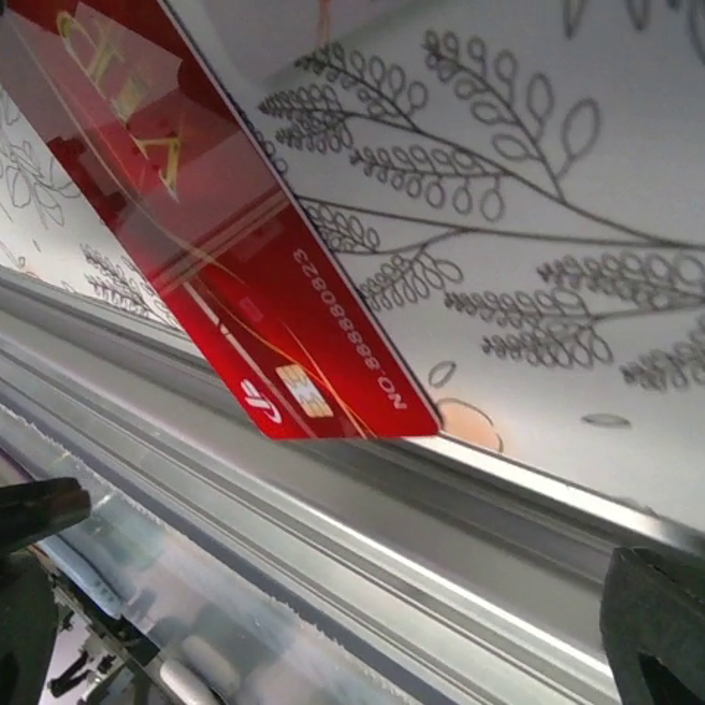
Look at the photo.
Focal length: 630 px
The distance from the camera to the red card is 9.0 centimeters.
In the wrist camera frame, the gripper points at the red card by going up.
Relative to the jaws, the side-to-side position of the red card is 3.4 centimeters to the left.
